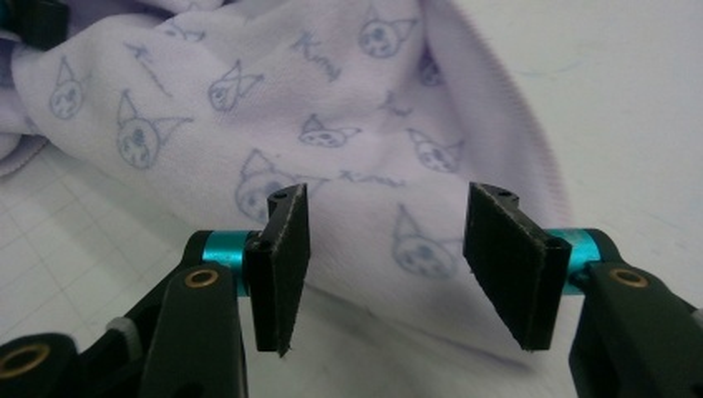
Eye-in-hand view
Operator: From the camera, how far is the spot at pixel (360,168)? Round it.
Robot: Approx. 13 cm.
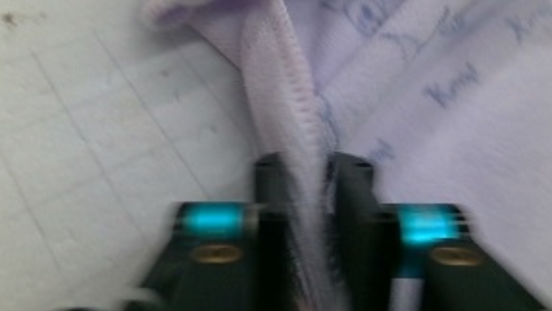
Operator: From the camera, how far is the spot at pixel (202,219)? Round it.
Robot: Approx. 8 cm.
